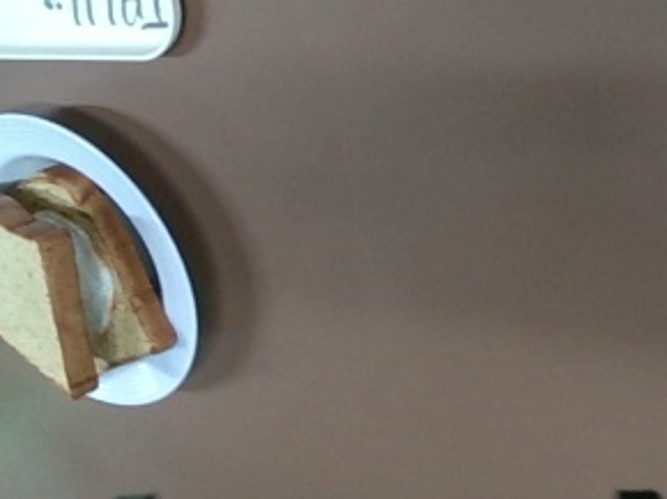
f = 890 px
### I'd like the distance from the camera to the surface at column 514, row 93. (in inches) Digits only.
16.6

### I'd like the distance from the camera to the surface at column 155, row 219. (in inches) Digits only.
21.9

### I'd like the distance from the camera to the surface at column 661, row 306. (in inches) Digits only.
17.0

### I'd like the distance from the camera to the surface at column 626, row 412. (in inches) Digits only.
18.6

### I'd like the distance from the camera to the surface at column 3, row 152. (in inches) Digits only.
24.1

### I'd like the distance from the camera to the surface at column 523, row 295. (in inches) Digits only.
18.6

